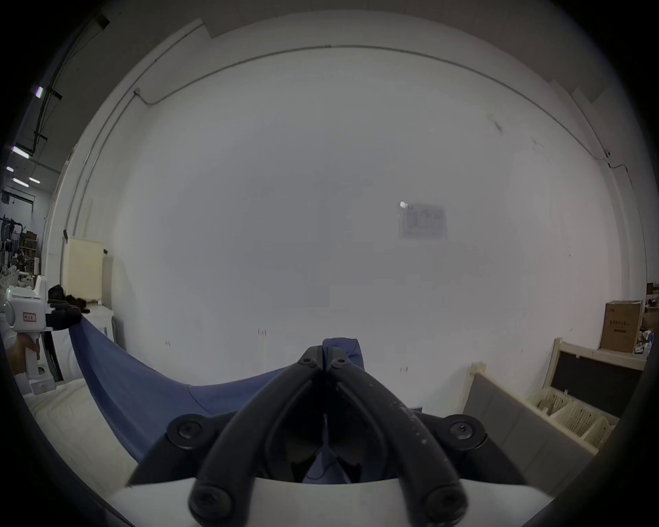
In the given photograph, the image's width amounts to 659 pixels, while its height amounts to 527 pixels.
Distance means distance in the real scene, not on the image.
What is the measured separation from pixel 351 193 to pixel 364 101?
0.64 meters

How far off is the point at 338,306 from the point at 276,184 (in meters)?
0.61

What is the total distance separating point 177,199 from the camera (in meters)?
0.88

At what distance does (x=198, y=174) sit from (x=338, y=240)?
2.950 ft

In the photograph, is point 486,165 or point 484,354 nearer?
point 484,354

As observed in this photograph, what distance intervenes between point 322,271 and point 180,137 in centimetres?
144.1

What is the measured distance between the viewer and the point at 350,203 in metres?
0.79

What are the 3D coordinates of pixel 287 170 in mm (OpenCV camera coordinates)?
(-200, -439, 832)

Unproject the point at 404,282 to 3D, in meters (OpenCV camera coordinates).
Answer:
(0.301, 0.073, 0.749)

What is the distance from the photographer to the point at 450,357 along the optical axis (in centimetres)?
69.9

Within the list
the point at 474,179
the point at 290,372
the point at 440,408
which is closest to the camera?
the point at 290,372

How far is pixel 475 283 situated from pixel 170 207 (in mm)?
1672

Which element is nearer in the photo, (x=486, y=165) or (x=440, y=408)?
(x=440, y=408)

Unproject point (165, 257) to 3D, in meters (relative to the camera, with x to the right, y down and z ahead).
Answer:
(-0.937, -0.040, 0.851)

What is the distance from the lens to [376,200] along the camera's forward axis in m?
0.79

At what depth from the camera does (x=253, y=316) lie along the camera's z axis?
781mm

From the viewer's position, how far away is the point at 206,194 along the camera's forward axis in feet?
2.82

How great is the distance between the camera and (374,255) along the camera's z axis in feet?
2.52

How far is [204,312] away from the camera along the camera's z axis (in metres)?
0.80

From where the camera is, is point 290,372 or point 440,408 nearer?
point 290,372

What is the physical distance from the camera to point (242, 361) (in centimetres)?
76.5

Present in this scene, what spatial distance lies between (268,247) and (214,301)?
0.37 metres

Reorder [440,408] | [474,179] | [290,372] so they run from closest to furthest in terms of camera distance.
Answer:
1. [290,372]
2. [440,408]
3. [474,179]
